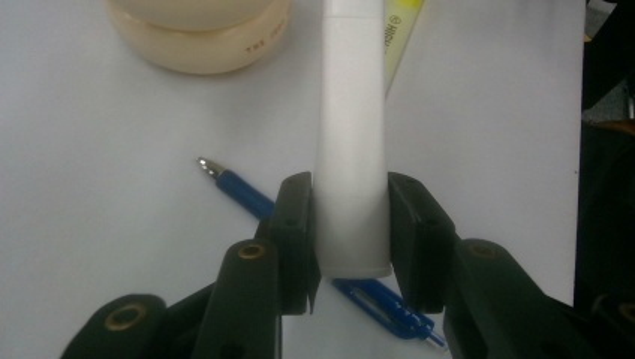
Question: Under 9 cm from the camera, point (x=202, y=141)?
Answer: no

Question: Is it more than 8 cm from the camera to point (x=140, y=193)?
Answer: yes

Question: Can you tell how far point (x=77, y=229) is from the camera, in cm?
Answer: 15.2 cm

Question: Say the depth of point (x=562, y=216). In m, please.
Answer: 0.193 m

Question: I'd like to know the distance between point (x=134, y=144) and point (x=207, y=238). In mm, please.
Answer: 65 mm

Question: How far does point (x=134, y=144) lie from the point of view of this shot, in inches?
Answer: 6.7 in

